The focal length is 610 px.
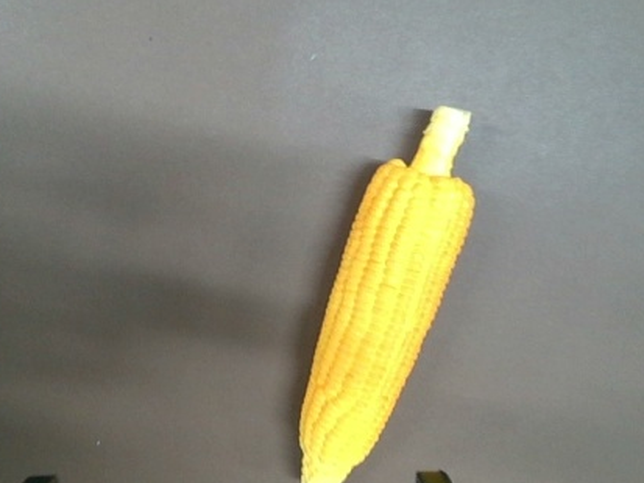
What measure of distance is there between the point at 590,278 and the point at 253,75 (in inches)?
7.73

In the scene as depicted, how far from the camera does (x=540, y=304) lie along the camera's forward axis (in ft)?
1.036

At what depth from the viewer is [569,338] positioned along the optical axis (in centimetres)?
32.0

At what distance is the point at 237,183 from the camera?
0.988 feet

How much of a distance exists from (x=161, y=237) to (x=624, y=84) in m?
0.236

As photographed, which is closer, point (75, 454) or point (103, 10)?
point (103, 10)

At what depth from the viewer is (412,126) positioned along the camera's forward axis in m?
0.298

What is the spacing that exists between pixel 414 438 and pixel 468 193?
0.141m

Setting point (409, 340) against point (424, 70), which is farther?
point (424, 70)

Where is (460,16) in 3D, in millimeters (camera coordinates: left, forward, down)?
(-64, 289, -105)

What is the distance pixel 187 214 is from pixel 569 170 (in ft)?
0.622

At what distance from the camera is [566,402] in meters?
0.326

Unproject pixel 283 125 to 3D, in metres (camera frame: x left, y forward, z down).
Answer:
(0.020, 0.297, -0.057)

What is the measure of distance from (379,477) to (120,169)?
217mm

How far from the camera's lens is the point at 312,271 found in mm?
310

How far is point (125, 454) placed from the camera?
0.328 meters

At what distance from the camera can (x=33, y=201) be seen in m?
0.301

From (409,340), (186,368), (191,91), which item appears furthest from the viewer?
(186,368)

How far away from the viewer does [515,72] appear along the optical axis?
0.294 meters

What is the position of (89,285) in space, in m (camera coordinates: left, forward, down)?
(0.123, 0.309, 0.023)

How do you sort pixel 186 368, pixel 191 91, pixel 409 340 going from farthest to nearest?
pixel 186 368 → pixel 191 91 → pixel 409 340

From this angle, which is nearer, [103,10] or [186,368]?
[103,10]

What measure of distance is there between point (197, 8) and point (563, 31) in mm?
172
